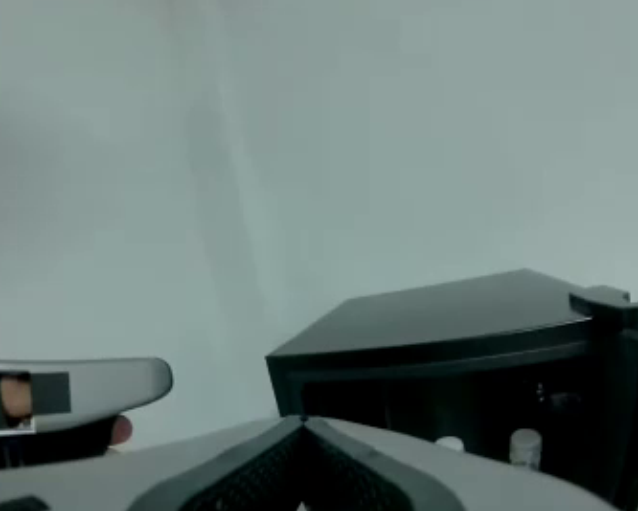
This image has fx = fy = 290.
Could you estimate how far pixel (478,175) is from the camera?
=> The depth is 524 mm.
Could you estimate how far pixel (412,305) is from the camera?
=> The depth is 425 mm.
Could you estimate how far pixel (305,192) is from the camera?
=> The depth is 652 mm.
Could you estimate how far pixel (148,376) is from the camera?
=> The depth is 120 mm.
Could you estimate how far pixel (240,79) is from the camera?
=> The depth is 700 mm.
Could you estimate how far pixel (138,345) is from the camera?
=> The depth is 502 mm.
